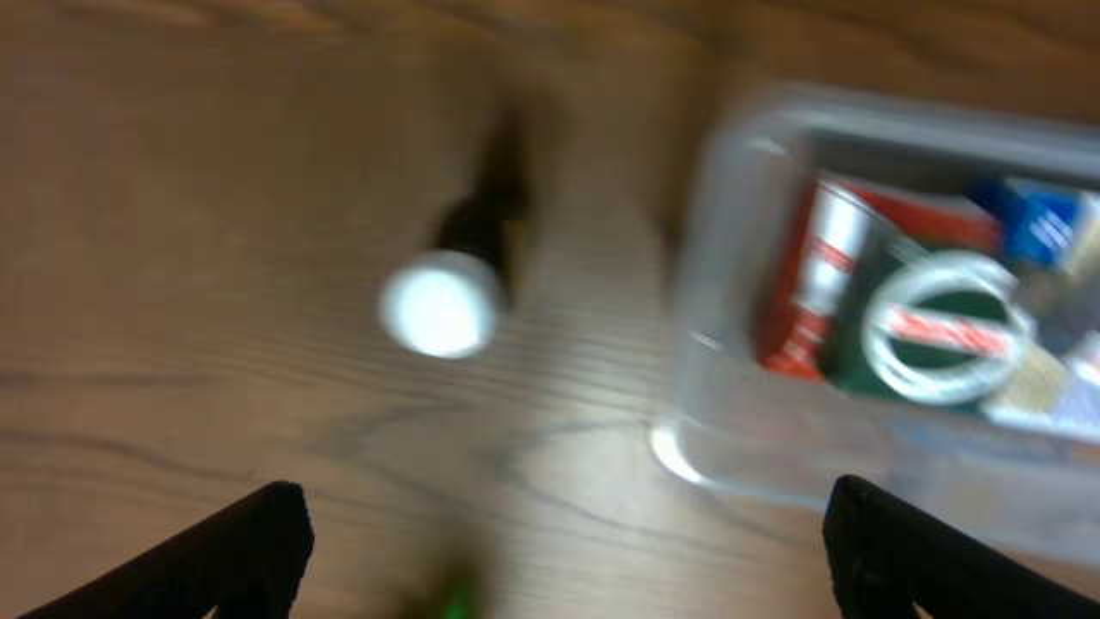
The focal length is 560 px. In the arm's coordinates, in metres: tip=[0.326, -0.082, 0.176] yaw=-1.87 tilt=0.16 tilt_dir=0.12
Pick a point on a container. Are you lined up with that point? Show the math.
Container: at (762, 432)
Where the gripper would land: (577, 261)
Gap right in the image ~ 0.101 m
Gap up in the image ~ -0.090 m
Image right, in the arm's axes = (cos(yaw), sin(yaw)) = (cos(-1.87), sin(-1.87)) = (-0.295, -0.956)
Image up, in the arm's axes = (-sin(yaw), cos(yaw)) = (0.956, -0.295)
Move = gap right * image right + gap up * image up = 0.101 * (-0.295, -0.956) + (-0.090) * (0.956, -0.295) = (-0.116, -0.070) m
Target = tip + move = (0.326, -0.082) + (-0.116, -0.070) = (0.210, -0.152) m
Length of the move = sqrt((-0.116)**2 + (-0.070)**2) = 0.135 m
Lined up (within 0.02 m)? 0.135 >= 0.02, so no
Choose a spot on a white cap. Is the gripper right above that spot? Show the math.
White cap: at (440, 294)
Where the gripper would land: (577, 261)
Gap right in the image ~ -0.038 m
Gap up in the image ~ 0.014 m, ignoring height (the point only appears below the landing spot because of the viewpoint)
Image right, in the arm's axes = (cos(yaw), sin(yaw)) = (cos(-1.87), sin(-1.87)) = (-0.295, -0.956)
Image up, in the arm's axes = (-sin(yaw), cos(yaw)) = (0.956, -0.295)
Move = gap right * image right + gap up * image up = -0.038 * (-0.295, -0.956) + 0.014 * (0.956, -0.295) = (0.025, 0.032) m
Target = tip + move = (0.326, -0.082) + (0.025, 0.032) = (0.351, -0.050) m
Length of the move = sqrt(0.025**2 + 0.032**2) = 0.041 m
Lined up (within 0.02 m)? 0.041 >= 0.02, so no
